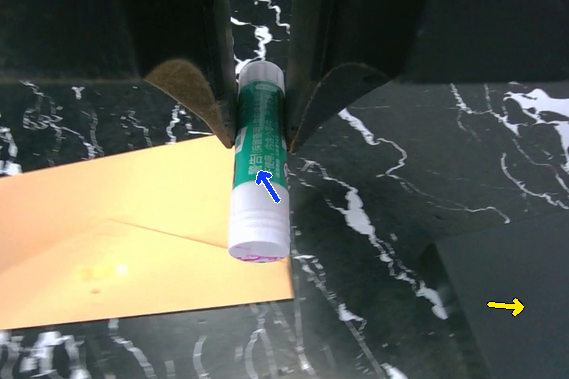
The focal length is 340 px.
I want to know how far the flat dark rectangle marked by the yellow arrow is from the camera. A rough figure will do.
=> 5 in
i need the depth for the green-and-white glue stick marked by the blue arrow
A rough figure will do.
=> 4 in
